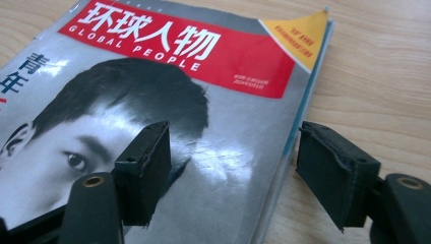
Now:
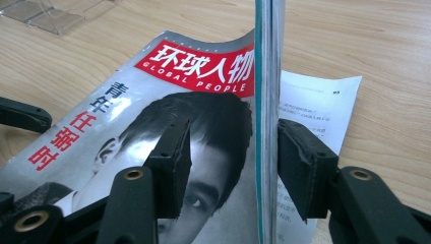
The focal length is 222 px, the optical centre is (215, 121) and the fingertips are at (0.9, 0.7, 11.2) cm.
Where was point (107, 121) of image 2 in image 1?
[20, 103]
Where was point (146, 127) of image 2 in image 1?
[68, 106]
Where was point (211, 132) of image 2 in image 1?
[150, 108]
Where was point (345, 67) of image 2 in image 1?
[315, 11]
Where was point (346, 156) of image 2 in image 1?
[313, 118]
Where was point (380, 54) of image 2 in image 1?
out of view
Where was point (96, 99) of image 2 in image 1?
[6, 76]
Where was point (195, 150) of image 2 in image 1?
[126, 132]
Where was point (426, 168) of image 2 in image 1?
[410, 124]
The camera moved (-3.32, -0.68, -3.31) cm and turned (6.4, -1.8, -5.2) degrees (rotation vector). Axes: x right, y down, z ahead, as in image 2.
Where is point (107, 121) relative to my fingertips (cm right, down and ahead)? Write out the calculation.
Match in image 1: (20, 103)
Lens distortion: small
Corrected for the turn = (20, 103) rotated by (-6.4, 1.8, 5.2) degrees = (35, 111)
Shift in x = 35 - 107 = -72 px
Pixels from centre = 35 - 215 = -180 px
Depth = (focal length * move right - pixels from centre * move ahead) / shift = (222 * (-3.32) - (-180) * (-3.31)) / (-72) = (-737.04 - 595.8) / (-72) = -1332.84 / (-72) = 18.5 cm
Right of the camera = (x - centre x) * depth / focal length = (107 - 215) * 18.5 / 222 = -9.0 cm
Down from the camera = (y - centre y) * depth / focal length = (121 - 121) * 18.5 / 222 = 0.0 cm
From the fingertips = (right, down, depth) - fingertips = (-9.0, 0.0, 18.5) - (0.9, 0.7, 11.2) = (-9.9, -0.7, 7.3) cm
Between the fingers? no
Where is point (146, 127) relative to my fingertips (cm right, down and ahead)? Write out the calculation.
Match in image 1: (68, 106)
Lens distortion: small
Corrected for the turn = (68, 106) rotated by (-6.4, 1.8, 5.2) degrees = (79, 118)
Shift in x = 79 - 146 = -67 px
Pixels from centre = 79 - 215 = -136 px
Depth = (focal length * move right - pixels from centre * move ahead) / shift = (222 * (-3.32) - (-136) * (-3.31)) / (-67) = (-737.04 - 450.16) / (-67) = -1187.2 / (-67) = 17.7 cm
Right of the camera = (x - centre x) * depth / focal length = (146 - 215) * 17.7 / 222 = -5.5 cm
Down from the camera = (y - centre y) * depth / focal length = (127 - 121) * 17.7 / 222 = 0.5 cm
From the fingertips = (right, down, depth) - fingertips = (-5.5, 0.5, 17.7) - (0.9, 0.7, 11.2) = (-6.4, -0.2, 6.5) cm
Between the fingers? no
